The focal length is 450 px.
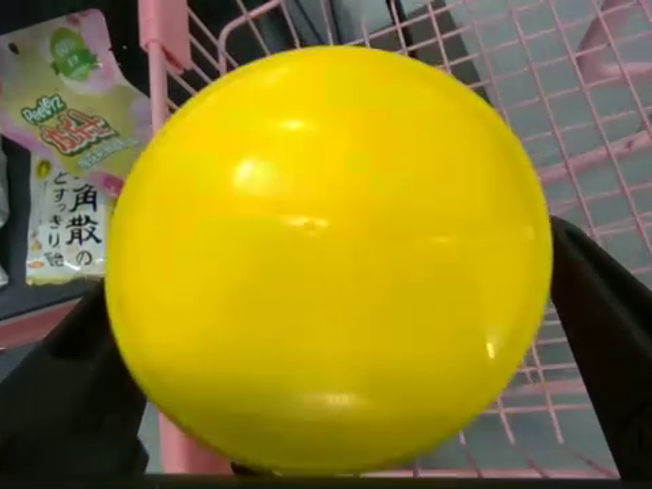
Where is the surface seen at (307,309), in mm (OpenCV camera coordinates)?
(-3, 9, 63)

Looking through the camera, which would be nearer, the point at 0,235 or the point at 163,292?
the point at 163,292

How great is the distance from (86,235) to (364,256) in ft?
1.603

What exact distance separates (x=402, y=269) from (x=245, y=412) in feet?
0.101

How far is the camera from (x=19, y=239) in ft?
1.788

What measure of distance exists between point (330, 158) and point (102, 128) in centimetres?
33.5

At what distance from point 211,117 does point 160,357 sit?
0.040m

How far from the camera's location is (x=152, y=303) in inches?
2.70

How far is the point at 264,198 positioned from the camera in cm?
6.7

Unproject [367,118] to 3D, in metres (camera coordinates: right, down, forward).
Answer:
(0.007, -0.020, 0.071)

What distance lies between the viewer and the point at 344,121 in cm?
7.1

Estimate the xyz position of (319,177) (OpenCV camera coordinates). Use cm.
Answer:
(-0.1, -1.0, 6.7)

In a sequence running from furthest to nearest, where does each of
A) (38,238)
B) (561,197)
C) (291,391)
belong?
1. (561,197)
2. (38,238)
3. (291,391)

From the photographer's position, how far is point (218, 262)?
0.218 ft

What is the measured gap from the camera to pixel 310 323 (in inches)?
2.49

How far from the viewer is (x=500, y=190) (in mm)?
70

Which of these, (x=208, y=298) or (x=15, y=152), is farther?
(x=15, y=152)

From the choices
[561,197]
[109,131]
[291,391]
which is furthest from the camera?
[561,197]

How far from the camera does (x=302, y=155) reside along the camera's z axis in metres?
0.069

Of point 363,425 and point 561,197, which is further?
point 561,197

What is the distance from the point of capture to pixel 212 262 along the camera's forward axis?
67 millimetres
